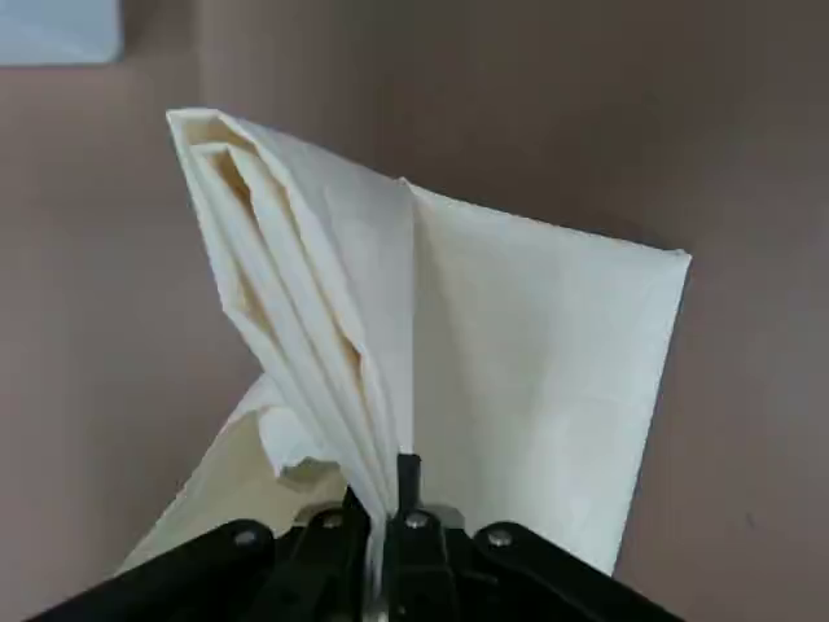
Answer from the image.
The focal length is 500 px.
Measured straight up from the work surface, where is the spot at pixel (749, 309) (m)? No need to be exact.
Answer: 0.00 metres
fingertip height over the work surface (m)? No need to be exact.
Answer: 0.15 metres
